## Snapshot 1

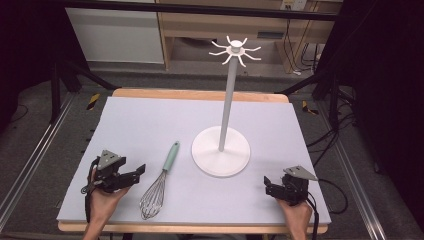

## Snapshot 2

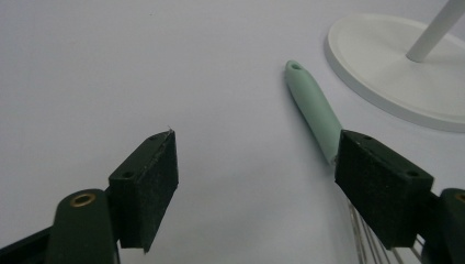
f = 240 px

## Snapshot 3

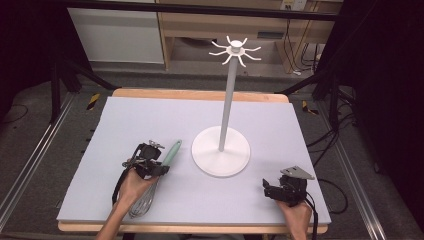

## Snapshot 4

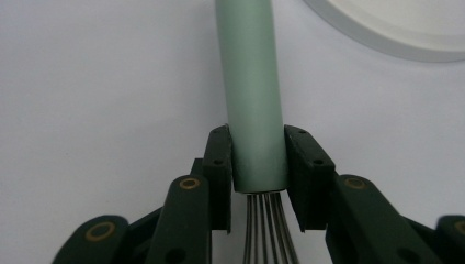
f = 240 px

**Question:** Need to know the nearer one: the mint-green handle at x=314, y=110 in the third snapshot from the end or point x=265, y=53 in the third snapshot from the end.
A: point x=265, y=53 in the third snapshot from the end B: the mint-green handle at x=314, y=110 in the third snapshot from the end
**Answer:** B: the mint-green handle at x=314, y=110 in the third snapshot from the end

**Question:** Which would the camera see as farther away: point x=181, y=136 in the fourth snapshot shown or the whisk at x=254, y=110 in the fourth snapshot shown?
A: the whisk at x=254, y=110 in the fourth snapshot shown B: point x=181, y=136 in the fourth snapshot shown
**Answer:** B: point x=181, y=136 in the fourth snapshot shown

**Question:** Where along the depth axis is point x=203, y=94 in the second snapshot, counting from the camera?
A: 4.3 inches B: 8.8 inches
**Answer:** B: 8.8 inches

